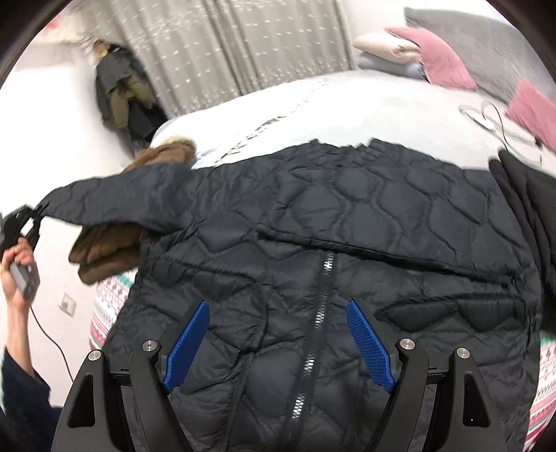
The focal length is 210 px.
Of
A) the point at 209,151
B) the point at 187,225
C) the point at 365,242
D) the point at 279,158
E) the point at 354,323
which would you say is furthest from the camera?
the point at 209,151

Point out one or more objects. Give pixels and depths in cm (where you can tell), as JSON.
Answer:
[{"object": "bed", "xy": [365, 115], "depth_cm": 50.5}, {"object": "brown garment", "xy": [104, 247], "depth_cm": 28.1}, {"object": "black quilted jacket", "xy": [348, 243], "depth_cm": 23.3}, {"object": "sleeve", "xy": [115, 198]}]

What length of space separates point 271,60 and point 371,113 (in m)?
1.65

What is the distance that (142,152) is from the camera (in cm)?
45.9

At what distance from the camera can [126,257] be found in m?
0.31

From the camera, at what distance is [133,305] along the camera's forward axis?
0.25 metres

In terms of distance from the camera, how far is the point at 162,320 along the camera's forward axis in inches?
8.82

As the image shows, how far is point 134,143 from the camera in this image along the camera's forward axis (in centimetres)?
147.3

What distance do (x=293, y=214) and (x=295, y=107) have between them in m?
0.57

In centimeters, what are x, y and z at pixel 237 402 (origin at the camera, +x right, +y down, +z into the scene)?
(-3.9, 15.4, 15.7)

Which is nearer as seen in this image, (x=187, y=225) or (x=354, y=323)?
(x=354, y=323)

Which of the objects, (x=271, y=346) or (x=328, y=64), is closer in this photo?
(x=271, y=346)

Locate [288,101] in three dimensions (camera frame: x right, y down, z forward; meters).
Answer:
(0.040, -0.554, 0.715)

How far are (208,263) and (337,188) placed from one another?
0.21 meters

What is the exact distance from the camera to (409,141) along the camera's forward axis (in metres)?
0.38

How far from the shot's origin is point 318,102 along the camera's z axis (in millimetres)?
649

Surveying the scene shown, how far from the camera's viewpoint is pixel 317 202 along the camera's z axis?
0.28 meters

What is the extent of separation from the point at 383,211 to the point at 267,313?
0.614 ft
